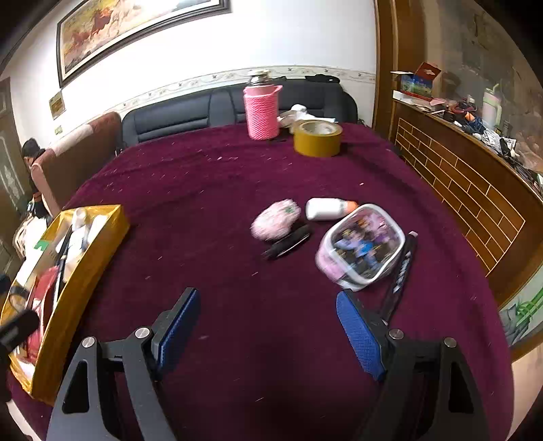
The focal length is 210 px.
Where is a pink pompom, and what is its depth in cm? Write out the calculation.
Position in the image: (274, 222)
Opposite edges: (258, 238), (295, 202)
Size in the image = √((295 - 258)² + (238 - 202)²) = 52 px
Actual size ≈ 6.1 cm
Depth = focal length · actual size / size in the image = 210 · 6.1 / 52 = 24.6 cm
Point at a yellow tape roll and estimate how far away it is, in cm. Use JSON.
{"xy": [317, 138], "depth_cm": 37.8}
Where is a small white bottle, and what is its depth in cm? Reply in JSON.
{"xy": [319, 209], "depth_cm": 24.9}
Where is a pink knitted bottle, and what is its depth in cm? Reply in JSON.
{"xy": [261, 100], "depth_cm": 41.5}
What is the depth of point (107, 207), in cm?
25.6
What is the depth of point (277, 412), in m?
0.116
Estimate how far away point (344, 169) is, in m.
0.364
